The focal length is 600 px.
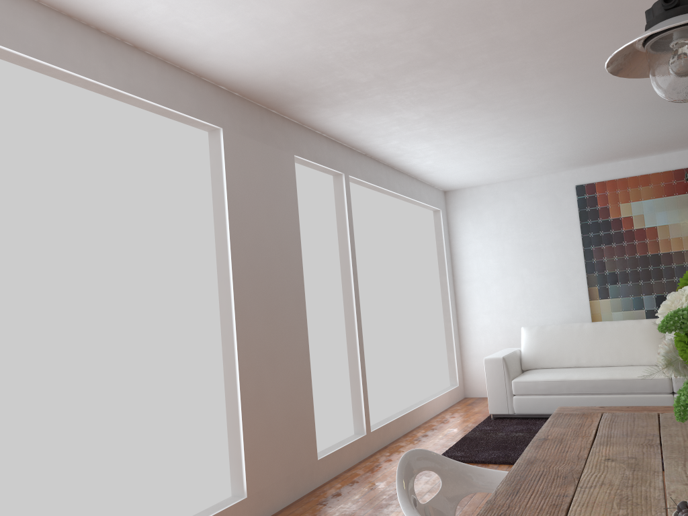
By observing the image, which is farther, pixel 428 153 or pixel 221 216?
pixel 428 153

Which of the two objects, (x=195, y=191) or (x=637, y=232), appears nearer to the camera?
(x=637, y=232)

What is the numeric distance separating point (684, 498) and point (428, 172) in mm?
5260

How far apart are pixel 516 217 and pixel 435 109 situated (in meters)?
3.10

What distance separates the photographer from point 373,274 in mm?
8883

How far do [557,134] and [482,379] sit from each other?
3155 millimetres

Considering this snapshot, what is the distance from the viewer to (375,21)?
9.36ft

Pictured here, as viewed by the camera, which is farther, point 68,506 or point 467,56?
point 68,506

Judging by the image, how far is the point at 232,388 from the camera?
335cm

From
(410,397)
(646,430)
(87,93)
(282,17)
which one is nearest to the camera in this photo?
(646,430)

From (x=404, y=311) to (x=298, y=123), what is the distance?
4981 millimetres

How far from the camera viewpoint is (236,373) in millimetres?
3347

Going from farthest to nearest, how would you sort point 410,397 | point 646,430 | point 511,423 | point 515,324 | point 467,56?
point 410,397
point 515,324
point 511,423
point 467,56
point 646,430

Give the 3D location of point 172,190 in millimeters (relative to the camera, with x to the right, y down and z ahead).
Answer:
(-2374, -934, 8239)

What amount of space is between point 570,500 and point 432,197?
5.87 m

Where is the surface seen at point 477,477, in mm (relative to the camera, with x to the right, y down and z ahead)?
(413, 679, 1844)

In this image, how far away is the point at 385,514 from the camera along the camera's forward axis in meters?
3.30

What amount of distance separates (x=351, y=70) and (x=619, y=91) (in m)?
2.02

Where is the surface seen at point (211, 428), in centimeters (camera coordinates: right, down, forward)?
(-173, 223, 780)

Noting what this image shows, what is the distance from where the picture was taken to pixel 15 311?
6914mm

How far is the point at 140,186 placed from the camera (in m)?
8.00

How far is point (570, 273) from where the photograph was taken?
6.65 meters

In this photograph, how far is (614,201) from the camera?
21.2ft
